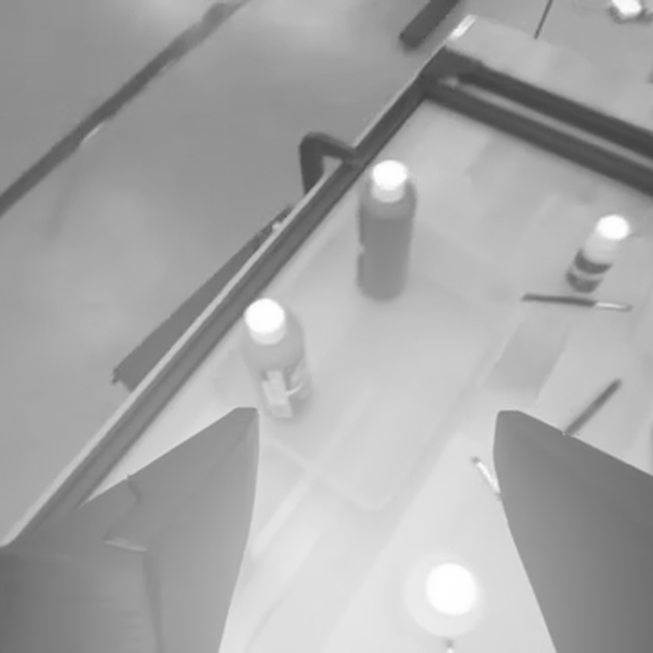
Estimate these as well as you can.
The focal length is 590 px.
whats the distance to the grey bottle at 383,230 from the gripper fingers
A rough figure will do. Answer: 411 mm
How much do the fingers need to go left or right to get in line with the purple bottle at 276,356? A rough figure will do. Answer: left: 44 mm
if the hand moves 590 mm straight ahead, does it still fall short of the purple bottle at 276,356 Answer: no
